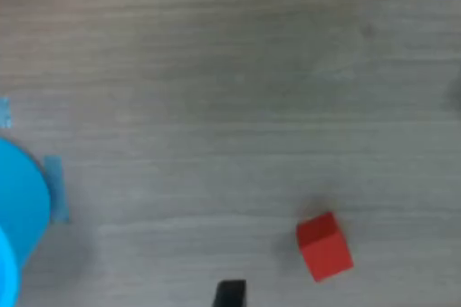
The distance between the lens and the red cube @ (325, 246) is 12.8 in.
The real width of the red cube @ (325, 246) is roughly 1.1 in.
